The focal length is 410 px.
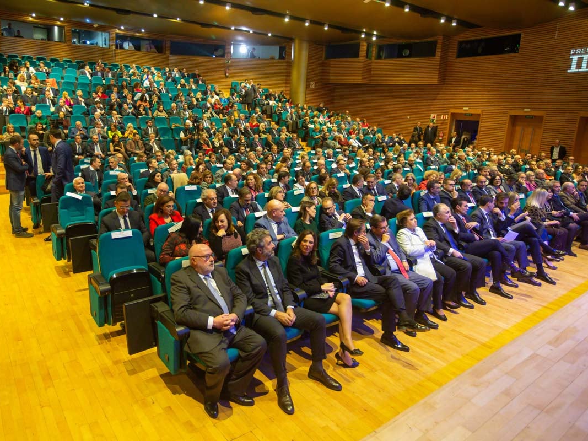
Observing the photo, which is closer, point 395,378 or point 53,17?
point 395,378

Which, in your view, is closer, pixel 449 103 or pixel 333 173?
pixel 333 173

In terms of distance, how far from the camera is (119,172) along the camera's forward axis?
18.7ft

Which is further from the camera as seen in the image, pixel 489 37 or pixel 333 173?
pixel 489 37

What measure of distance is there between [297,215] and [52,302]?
255 centimetres

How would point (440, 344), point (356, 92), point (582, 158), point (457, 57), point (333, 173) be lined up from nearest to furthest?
point (440, 344) → point (333, 173) → point (582, 158) → point (457, 57) → point (356, 92)

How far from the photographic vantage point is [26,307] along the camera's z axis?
360 cm

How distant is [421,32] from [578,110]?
582 cm

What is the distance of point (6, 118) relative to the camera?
8705 millimetres

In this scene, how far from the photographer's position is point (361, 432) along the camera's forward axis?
2346 mm

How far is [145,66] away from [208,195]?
15.2 meters

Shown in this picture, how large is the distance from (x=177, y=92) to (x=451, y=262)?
34.4 feet

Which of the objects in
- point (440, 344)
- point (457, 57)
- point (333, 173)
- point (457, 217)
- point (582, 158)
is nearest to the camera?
point (440, 344)

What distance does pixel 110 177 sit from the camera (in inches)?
229

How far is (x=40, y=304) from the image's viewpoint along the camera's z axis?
3.66 metres

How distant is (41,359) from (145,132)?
7.11m

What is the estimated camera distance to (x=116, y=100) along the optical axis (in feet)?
33.5

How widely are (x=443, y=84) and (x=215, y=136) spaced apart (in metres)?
10.0

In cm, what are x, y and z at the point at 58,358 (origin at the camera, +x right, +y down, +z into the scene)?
(-165, 97, 291)

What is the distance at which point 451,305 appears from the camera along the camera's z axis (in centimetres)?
403

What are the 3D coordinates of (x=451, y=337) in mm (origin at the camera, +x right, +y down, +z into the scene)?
(1328, 985, 3456)

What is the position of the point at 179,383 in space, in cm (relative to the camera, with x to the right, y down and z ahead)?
(-76, 108, 274)

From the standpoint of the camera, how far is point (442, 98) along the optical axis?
15523 millimetres
